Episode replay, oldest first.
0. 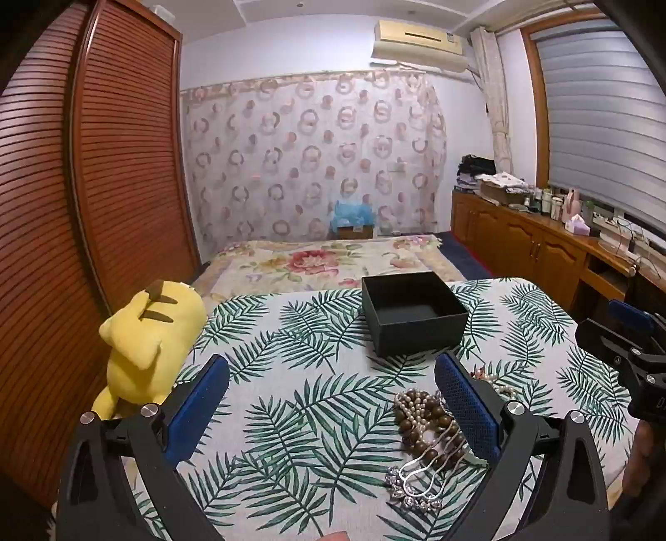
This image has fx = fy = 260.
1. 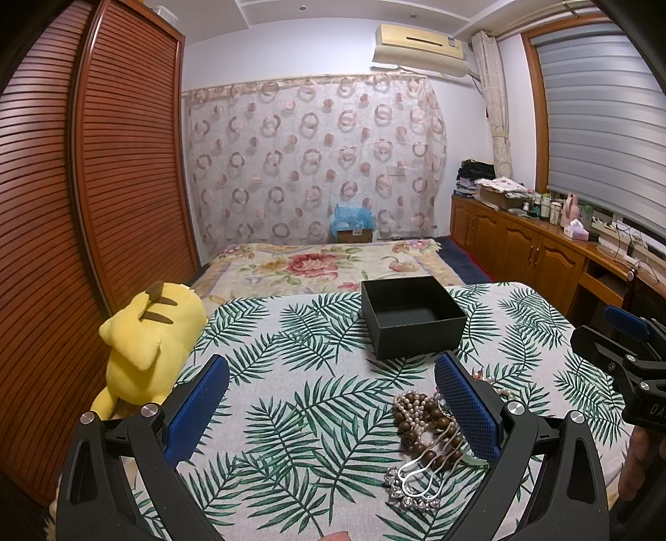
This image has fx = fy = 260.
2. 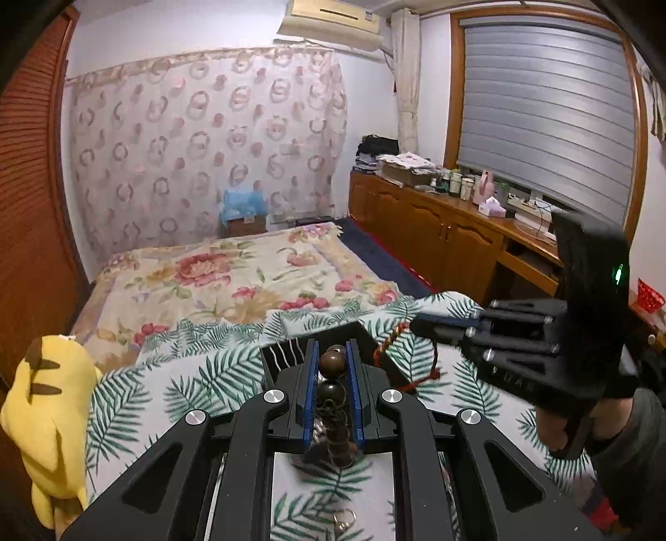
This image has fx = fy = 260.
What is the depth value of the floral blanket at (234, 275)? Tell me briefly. Estimated at 1.021 m.
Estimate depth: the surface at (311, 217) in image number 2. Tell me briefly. It's about 2.207 m away.
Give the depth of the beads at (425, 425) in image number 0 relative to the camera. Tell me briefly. Close to 0.227 m.
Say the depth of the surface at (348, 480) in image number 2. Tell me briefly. Maybe 0.197 m.
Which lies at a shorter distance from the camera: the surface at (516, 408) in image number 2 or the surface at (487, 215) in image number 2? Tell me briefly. The surface at (516, 408) in image number 2, it seems.
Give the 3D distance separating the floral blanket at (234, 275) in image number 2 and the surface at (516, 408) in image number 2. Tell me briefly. About 1.039 m, straight-line.
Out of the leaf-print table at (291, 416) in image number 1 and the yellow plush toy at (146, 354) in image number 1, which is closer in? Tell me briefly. I'd say the leaf-print table.
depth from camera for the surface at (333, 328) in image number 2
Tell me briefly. Approximately 0.306 m.
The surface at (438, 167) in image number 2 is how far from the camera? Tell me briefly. About 1.657 m from the camera.
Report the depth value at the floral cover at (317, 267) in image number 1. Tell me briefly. Looks like 1.314 m.
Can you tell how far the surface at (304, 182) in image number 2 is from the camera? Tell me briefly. The surface at (304, 182) in image number 2 sits about 2.034 m away.
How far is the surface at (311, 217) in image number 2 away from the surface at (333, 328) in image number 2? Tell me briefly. 2.013 m or so.
